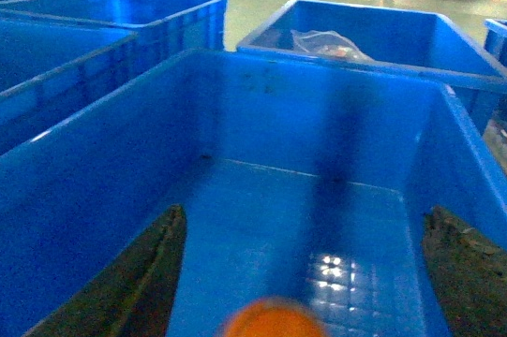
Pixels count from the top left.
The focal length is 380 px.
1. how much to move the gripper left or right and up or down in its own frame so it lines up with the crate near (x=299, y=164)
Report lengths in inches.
right: 1.2 in, then down: 8.9 in
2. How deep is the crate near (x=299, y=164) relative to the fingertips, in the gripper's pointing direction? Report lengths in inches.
approximately 14.0 in
